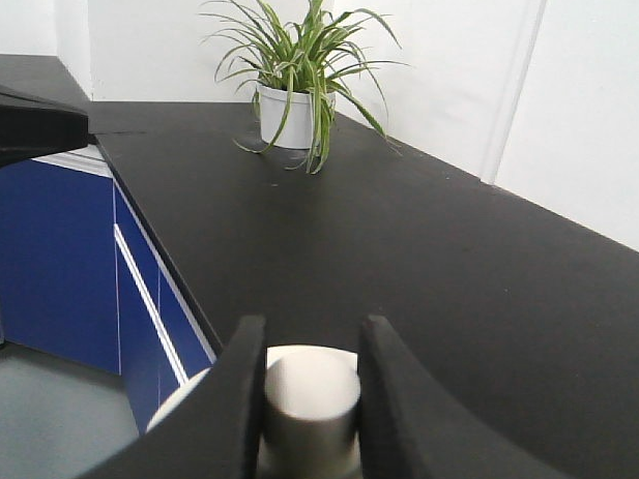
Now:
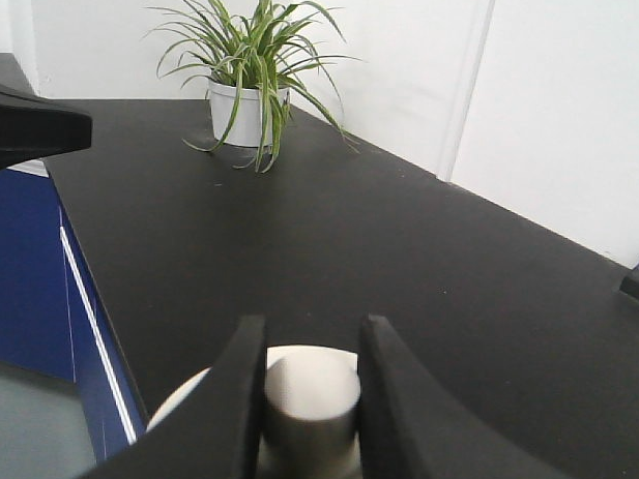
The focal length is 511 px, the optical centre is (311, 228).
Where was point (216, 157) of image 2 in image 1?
[266, 159]
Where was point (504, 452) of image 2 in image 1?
on the gripper
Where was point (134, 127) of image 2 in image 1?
[185, 129]
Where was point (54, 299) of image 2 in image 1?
[104, 294]
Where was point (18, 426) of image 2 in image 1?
[65, 417]
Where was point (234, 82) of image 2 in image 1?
[285, 86]
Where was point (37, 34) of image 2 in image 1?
[92, 39]
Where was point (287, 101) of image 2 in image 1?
[333, 105]
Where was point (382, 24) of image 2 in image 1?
[426, 30]
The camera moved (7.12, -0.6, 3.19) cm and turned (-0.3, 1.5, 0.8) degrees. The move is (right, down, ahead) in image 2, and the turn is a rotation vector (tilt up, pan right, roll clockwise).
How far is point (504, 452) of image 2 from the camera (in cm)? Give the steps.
Match in image 1: it moves with the camera, so can't triangulate
Depth by eye ≈ 7.8 cm
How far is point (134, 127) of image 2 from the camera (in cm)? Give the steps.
Match in image 1: (185, 129)
Lens distortion: small
Without the rotation = (185, 129) rotated by (0.3, -1.5, -0.8) degrees = (169, 127)
Disparity in x = 169 - 134 = 35 px
Pixels from centre = 169 - 311 = -142 px
Depth = (focal length * move right - pixels from centre * move ahead) / disparity = (511 * 7.12 - (-142) * 3.19) / 35 = (3638.32 - (-452.98)) / 35 = 4091.3 / 35 = 116.9 cm
